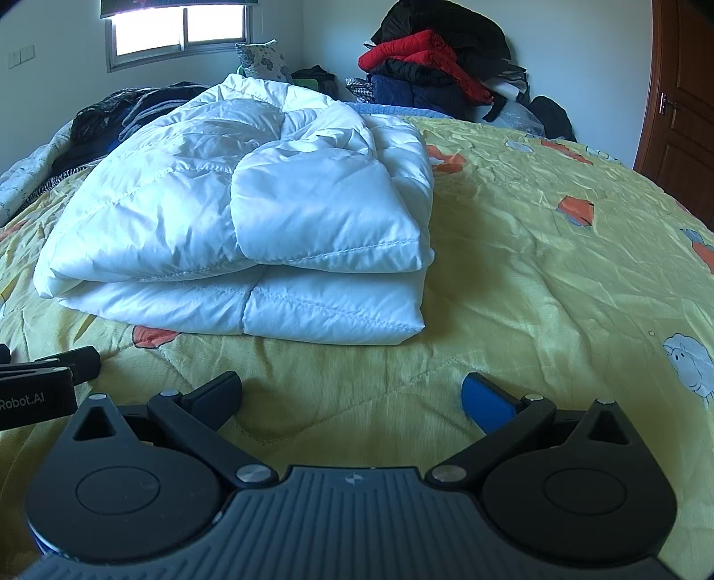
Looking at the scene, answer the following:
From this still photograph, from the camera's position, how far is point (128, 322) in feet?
0.552

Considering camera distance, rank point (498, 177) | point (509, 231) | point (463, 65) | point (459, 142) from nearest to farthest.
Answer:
point (509, 231)
point (498, 177)
point (459, 142)
point (463, 65)

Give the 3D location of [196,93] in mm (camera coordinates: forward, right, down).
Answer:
(612, -371, -487)

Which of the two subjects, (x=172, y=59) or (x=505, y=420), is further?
(x=172, y=59)

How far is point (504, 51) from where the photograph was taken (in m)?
1.346

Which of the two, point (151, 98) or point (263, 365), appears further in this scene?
point (151, 98)

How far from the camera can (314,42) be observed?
7.244 feet

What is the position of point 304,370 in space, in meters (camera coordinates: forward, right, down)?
(0.159, -0.024, 0.035)

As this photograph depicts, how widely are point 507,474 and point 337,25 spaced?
296.8cm

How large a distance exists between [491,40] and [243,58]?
1528 millimetres

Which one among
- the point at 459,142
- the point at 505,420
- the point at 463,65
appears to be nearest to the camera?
the point at 505,420

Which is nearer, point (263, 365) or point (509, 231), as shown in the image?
point (263, 365)

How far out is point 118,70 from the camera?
1283mm

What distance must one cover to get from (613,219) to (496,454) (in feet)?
1.348

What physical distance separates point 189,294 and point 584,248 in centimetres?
31.6

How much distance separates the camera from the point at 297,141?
6.29 inches

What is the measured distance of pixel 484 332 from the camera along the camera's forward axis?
6.93 inches

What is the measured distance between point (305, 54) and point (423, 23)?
1552 millimetres

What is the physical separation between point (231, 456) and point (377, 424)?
0.088 metres

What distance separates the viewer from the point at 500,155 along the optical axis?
47.0 cm

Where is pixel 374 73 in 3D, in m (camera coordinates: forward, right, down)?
(1.478, 0.114, -1.202)

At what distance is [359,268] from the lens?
140mm

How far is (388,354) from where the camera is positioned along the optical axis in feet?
0.542
